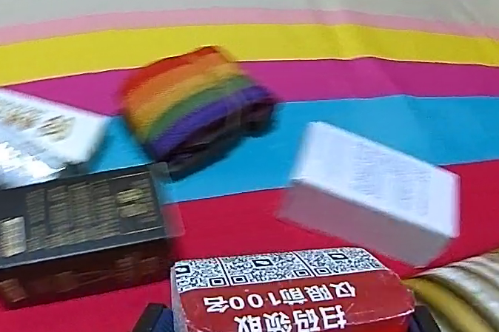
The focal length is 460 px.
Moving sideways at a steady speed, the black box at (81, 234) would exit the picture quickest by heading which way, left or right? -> Left
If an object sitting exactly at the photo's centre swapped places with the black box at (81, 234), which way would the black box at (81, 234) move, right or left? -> Right
